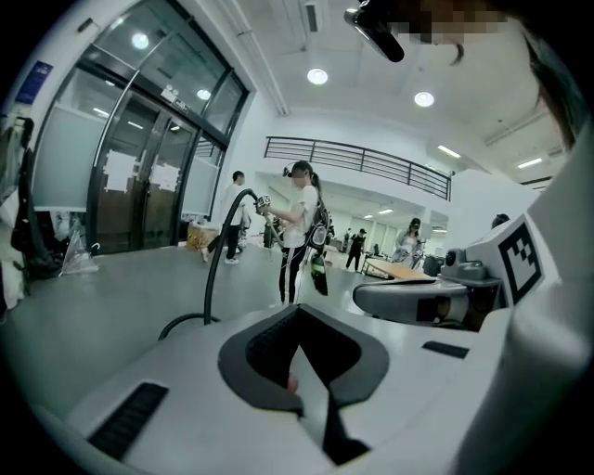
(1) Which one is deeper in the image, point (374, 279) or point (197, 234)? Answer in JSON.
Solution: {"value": "point (374, 279)"}
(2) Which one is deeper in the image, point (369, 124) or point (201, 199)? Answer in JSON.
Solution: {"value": "point (369, 124)"}
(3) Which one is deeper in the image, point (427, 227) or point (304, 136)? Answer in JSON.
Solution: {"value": "point (304, 136)"}
